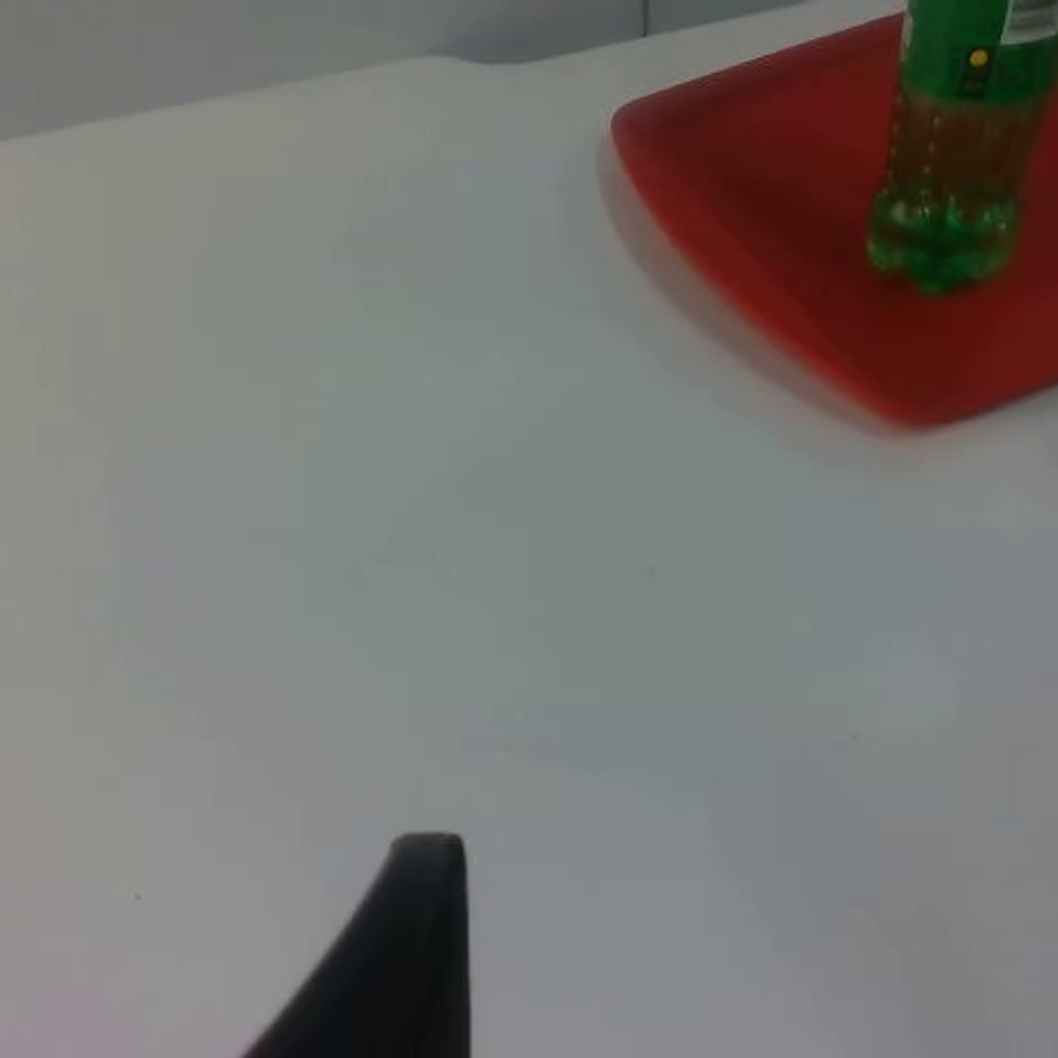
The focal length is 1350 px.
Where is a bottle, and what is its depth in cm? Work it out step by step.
Pixel: (981, 60)
Opposite edges: (894, 118), (1031, 152)
Apparent span = sqrt((1031 - 894)^2 + (152 - 118)^2) = 141 px
Actual span ≈ 5.5 cm
Distance from the camera = focal length * actual span / apparent span = 1350 * 5.5 / 141 = 52.7 cm
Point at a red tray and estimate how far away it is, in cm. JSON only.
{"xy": [754, 159], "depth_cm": 65.4}
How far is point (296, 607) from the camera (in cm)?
49.7
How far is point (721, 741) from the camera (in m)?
0.452
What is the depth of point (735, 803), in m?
0.437
